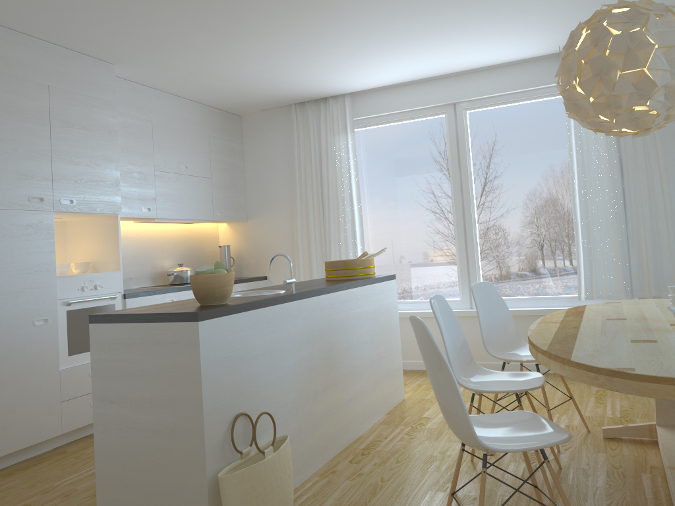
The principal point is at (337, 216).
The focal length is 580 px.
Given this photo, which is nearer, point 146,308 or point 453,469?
point 146,308

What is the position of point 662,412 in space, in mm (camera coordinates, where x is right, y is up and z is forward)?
(1750, -1056, 3144)

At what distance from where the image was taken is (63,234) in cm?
461

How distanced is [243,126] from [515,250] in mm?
3135

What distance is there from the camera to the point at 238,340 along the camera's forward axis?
256 centimetres

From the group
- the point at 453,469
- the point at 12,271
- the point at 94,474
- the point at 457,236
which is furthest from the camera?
the point at 457,236

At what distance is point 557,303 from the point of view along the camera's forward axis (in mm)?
5028

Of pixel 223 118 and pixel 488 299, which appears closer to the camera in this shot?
pixel 488 299

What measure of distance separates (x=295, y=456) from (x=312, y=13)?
2661 mm

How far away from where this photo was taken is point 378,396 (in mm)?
3976

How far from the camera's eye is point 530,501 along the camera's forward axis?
2.56 m

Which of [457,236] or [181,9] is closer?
[181,9]

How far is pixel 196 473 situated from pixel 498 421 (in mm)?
1199

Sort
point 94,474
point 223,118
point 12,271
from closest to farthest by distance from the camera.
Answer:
point 94,474 < point 12,271 < point 223,118

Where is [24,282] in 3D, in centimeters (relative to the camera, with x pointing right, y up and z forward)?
(-195, -41, 363)

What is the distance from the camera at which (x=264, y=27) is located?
156 inches

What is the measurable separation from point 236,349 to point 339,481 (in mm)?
954

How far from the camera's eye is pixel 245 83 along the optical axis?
5.19 meters

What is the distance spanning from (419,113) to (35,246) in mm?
3501

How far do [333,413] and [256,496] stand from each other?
1042 mm

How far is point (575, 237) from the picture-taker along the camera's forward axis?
4.90 metres

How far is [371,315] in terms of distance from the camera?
3.99m

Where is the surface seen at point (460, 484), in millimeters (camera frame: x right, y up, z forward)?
(589, -1286, 2793)
